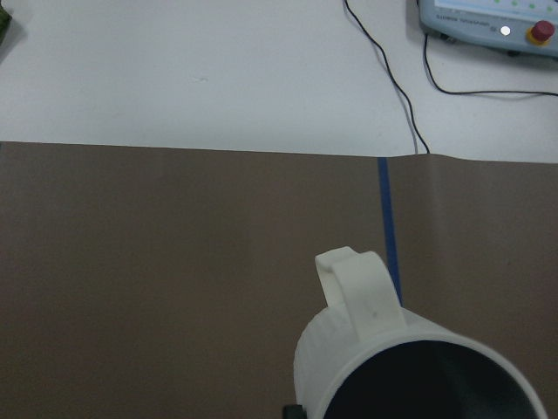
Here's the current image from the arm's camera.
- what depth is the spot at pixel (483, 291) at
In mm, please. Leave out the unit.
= 400
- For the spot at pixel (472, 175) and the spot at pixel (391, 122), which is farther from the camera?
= spot at pixel (391, 122)
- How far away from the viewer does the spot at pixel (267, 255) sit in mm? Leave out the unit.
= 397
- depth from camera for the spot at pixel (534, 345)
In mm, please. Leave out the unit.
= 386
